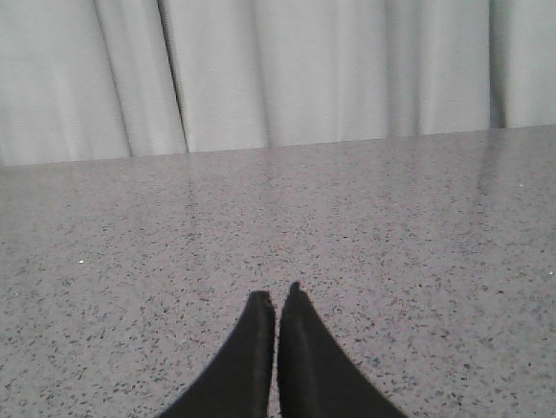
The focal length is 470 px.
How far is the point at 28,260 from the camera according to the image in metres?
0.366

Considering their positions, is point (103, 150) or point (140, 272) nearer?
point (140, 272)

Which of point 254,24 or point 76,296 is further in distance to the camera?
point 254,24

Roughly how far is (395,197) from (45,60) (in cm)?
43.7

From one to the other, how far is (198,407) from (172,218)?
361mm

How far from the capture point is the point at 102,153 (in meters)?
0.601

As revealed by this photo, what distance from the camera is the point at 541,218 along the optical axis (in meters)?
0.374

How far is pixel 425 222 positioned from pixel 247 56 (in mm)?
313

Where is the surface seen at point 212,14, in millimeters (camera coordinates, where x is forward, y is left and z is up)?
(540, 75, 224)

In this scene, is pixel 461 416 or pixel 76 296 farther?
pixel 76 296

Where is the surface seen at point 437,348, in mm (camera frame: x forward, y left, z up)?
(245, -81, -71)

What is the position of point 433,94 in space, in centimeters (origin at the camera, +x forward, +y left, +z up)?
(59.2, -19.6, 14.4)

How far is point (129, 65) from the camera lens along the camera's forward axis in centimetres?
56.4

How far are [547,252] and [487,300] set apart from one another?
8.0 cm

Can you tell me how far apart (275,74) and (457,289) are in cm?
39.1

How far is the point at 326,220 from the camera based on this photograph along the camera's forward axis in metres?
0.396

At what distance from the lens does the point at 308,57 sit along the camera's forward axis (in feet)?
1.915

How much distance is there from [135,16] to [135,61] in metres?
0.051

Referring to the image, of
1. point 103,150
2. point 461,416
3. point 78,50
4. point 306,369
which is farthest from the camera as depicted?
point 103,150

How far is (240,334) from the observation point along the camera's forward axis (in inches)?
3.60

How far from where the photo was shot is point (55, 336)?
275 millimetres

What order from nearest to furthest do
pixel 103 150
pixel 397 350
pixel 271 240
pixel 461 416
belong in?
pixel 461 416 < pixel 397 350 < pixel 271 240 < pixel 103 150

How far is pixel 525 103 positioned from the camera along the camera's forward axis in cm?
60.7
